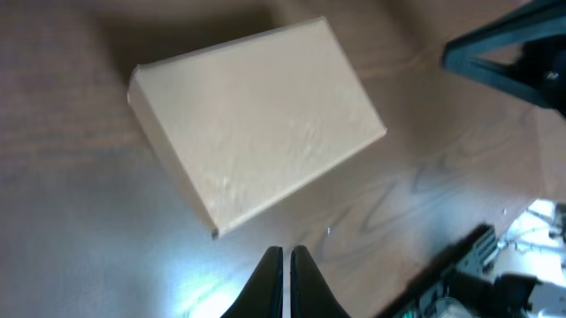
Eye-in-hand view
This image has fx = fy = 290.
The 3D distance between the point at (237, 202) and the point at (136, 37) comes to 8in.
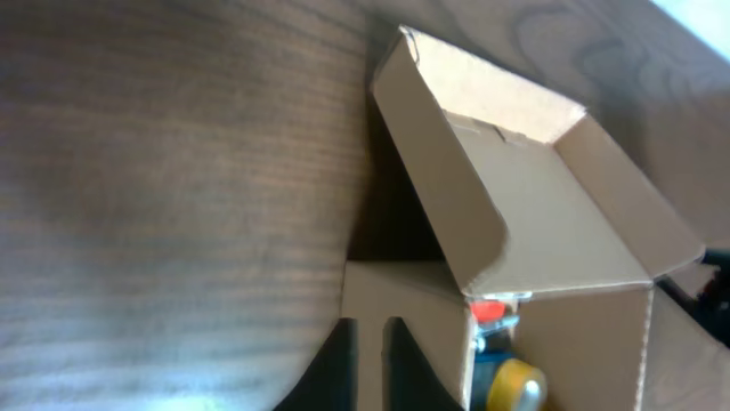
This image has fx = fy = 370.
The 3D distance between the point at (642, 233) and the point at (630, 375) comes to 4in.
